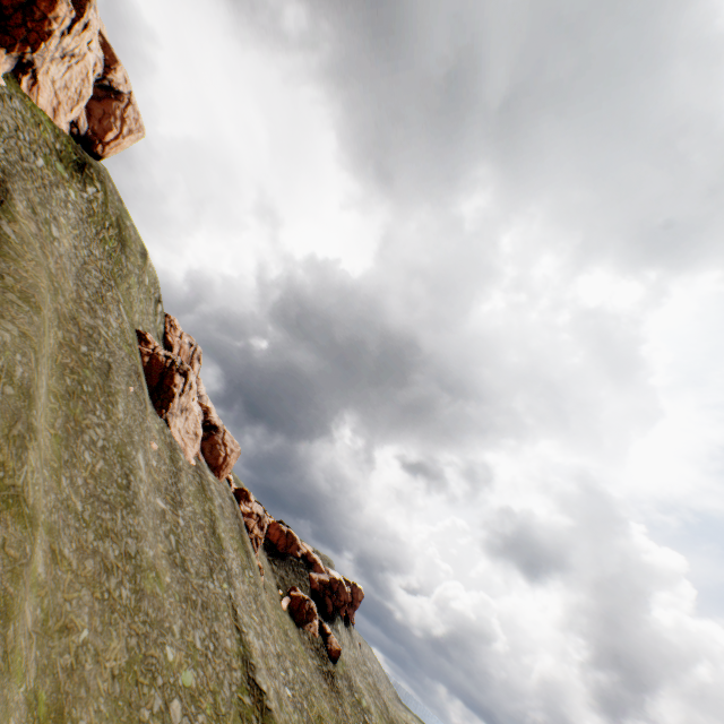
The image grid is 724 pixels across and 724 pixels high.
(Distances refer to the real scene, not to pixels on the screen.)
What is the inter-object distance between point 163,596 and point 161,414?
2222cm

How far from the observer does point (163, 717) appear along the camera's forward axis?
22.1m

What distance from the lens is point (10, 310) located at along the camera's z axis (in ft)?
58.8

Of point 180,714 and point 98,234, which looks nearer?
point 180,714

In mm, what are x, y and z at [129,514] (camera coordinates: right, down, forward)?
(-17409, 11394, 27109)

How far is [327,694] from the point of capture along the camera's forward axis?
51656 mm

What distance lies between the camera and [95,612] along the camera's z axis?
20.4 metres

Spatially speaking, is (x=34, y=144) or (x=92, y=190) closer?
(x=34, y=144)

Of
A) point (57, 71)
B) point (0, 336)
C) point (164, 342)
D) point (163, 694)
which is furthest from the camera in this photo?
point (164, 342)

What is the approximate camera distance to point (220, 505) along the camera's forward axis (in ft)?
160

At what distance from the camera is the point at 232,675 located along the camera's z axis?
3122 cm

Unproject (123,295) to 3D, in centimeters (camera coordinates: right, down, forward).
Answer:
(-3005, -835, 4569)

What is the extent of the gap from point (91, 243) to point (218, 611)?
135 feet

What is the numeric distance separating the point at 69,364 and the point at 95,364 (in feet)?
12.2

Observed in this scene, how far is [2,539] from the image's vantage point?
527 inches

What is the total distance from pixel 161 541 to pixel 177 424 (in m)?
18.8

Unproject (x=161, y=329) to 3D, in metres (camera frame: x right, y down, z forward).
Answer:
(-35.26, -5.66, 63.56)

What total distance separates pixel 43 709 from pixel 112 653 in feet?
20.0

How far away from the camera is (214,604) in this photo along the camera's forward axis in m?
34.4

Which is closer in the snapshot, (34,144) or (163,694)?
(163,694)

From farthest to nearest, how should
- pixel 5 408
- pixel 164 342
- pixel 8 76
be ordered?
pixel 164 342, pixel 8 76, pixel 5 408

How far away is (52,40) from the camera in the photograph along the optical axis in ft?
113

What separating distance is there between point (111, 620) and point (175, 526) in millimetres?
14113
